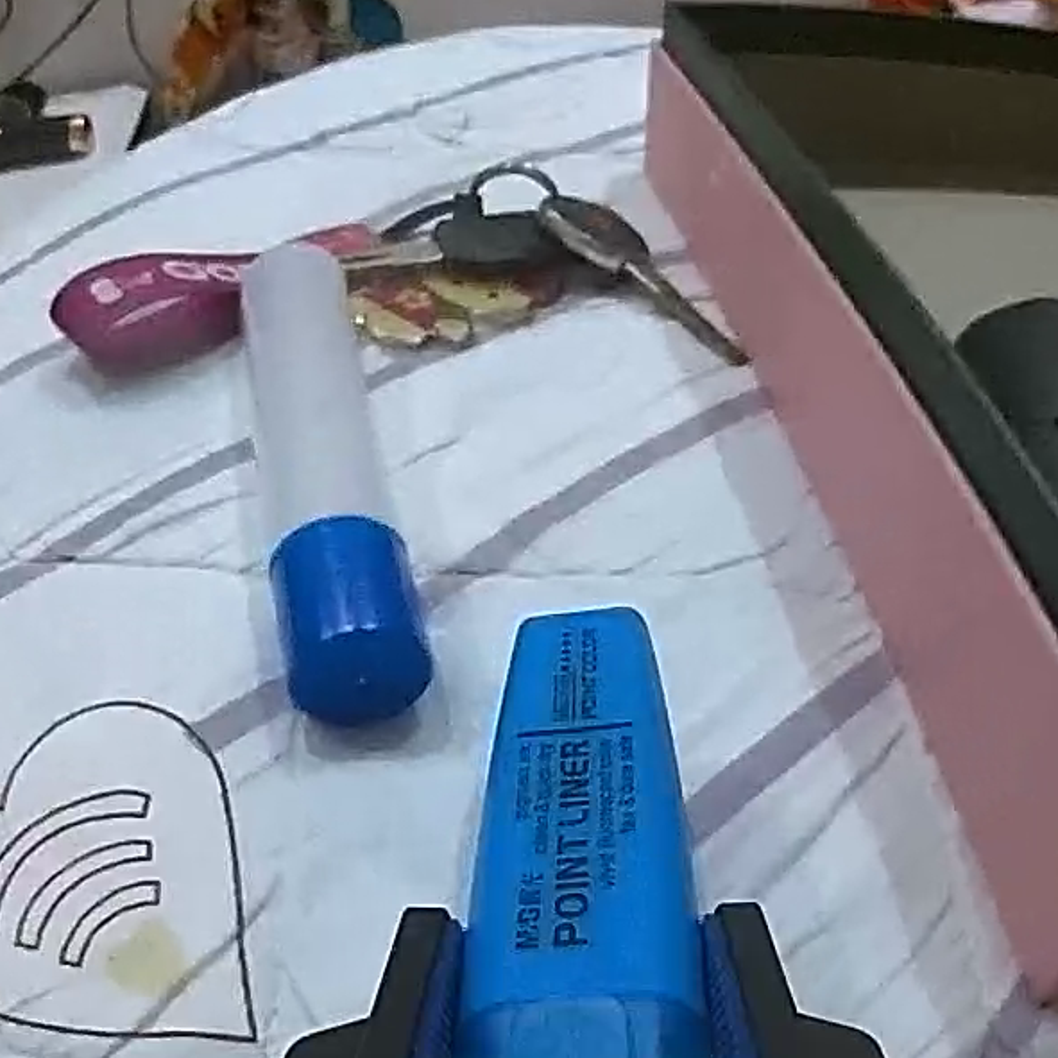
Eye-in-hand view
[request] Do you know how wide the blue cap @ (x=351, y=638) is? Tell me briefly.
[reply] The true width of the blue cap @ (x=351, y=638) is 0.024 m.
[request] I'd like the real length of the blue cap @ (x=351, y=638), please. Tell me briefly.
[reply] Judging from the image, the blue cap @ (x=351, y=638) is about 0.037 m long.
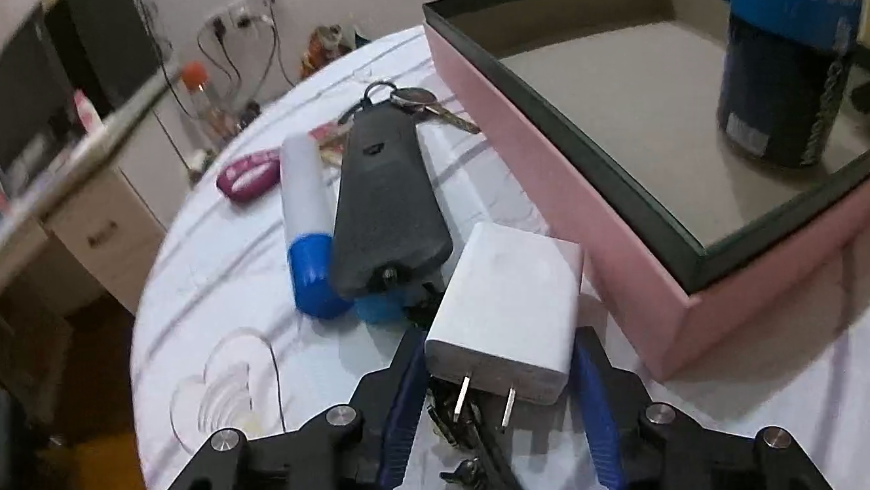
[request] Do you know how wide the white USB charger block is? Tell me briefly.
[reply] The true width of the white USB charger block is 0.037 m.
